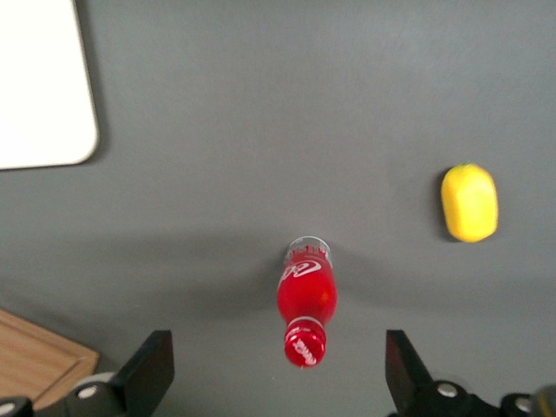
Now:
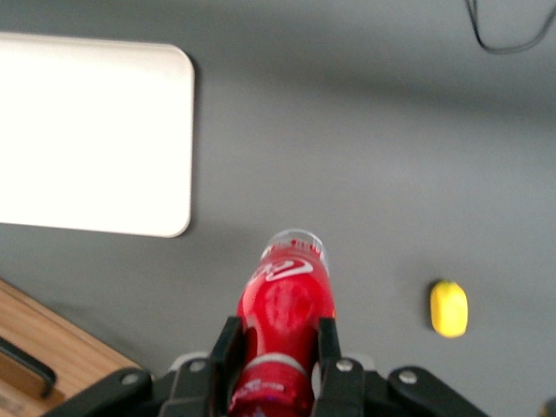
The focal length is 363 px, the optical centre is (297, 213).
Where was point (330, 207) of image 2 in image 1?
[285, 88]
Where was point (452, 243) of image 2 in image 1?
[461, 112]
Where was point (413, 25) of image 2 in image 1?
out of view
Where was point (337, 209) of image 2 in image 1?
[294, 89]
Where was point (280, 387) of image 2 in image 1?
moved
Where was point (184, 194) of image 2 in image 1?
[86, 102]
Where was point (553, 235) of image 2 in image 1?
out of view
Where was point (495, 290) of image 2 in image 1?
[530, 172]
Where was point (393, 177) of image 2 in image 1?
[364, 30]
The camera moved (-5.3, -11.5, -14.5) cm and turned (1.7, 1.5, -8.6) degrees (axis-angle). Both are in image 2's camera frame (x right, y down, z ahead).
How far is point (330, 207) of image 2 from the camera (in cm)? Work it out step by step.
Same point in image 1: (285, 88)
Lens distortion: small
With the camera's turn undone = (285, 88) rotated by (-1.7, -1.5, 8.6) degrees = (294, 99)
Disparity in y = 99 - 207 = -108 px
Pixels from centre = 99 - 213 = -114 px
Depth = (focal length · move down - pixels from centre · move ahead) / disparity = (363 · (-11.5) - (-114) · (-14.5)) / (-108) = (-4174.5 - 1653) / (-108) = -5827.5 / (-108) = 54.0 cm
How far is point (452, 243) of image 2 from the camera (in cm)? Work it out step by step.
Same point in image 1: (461, 112)
Lens distortion: small
With the camera's turn undone = (461, 112) rotated by (-1.7, -1.5, 8.6) degrees = (461, 149)
Disparity in y = 149 - 243 = -94 px
Pixels from centre = 149 - 213 = -64 px
Depth = (focal length · move down - pixels from centre · move ahead) / disparity = (363 · (-11.5) - (-64) · (-14.5)) / (-94) = (-4174.5 - 928) / (-94) = -5102.5 / (-94) = 54.3 cm
